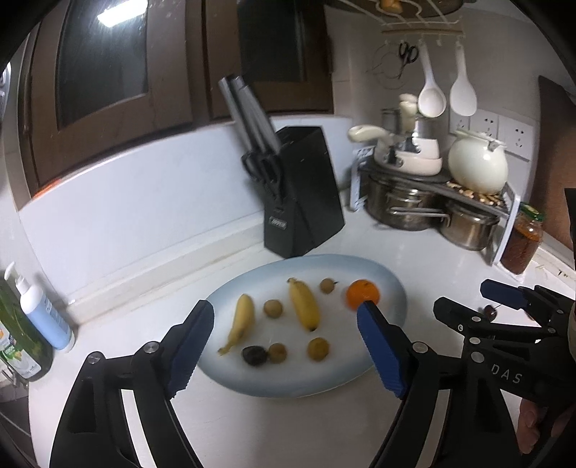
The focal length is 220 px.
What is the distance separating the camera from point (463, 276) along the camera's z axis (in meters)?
0.32

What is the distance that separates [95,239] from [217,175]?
25.1 cm

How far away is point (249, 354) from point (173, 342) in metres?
0.17

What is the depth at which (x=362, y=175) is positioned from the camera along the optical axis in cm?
51.0

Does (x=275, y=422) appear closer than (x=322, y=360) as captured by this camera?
Yes

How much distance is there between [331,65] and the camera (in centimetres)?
45.9

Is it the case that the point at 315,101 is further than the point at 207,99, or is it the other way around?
the point at 315,101

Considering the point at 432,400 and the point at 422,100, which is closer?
the point at 432,400

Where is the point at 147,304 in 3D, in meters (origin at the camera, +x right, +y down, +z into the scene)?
(-0.249, 0.109, 0.333)

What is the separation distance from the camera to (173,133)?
12.34 inches

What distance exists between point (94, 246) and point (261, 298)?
30.5 centimetres

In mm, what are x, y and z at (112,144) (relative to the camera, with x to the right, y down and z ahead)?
(-290, -167, 258)

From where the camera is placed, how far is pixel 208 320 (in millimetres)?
103

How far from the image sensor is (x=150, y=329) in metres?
0.28

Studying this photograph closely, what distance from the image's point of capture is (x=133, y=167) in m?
0.27

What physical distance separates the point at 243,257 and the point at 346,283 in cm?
20.6

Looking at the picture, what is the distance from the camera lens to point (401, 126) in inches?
14.99
